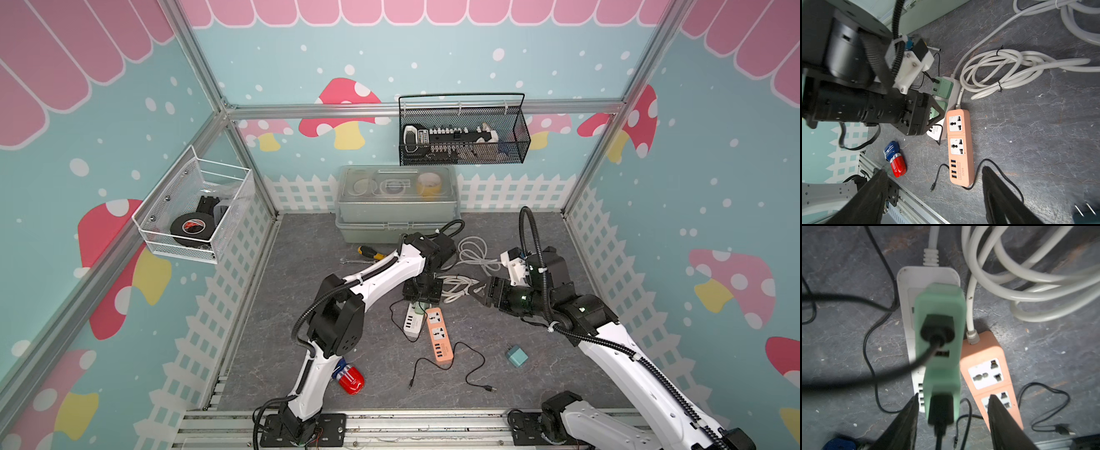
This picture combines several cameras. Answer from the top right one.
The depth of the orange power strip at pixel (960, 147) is 0.285 meters.
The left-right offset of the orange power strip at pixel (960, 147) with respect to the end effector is 0.061 meters to the right.
